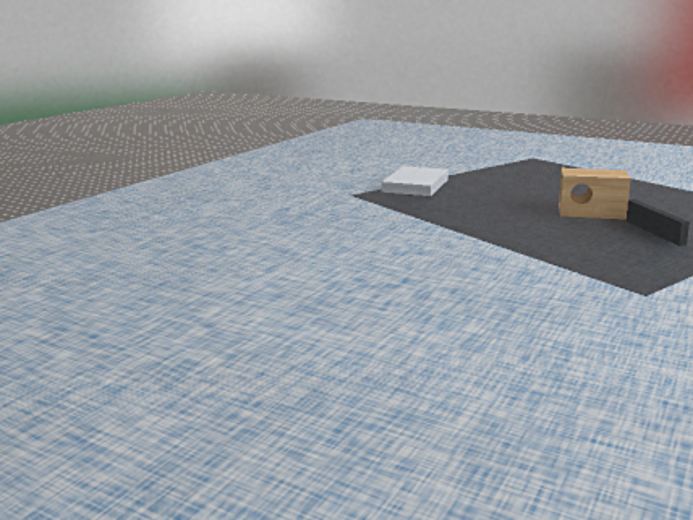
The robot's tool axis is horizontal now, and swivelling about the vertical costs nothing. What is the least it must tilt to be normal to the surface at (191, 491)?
90°
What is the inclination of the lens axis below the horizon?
20°
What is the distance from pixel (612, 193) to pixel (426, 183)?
0.208 m
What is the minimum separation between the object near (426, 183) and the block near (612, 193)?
0.144 m
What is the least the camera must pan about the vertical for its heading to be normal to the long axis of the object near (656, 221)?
76°
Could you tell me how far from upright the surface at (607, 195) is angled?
0°
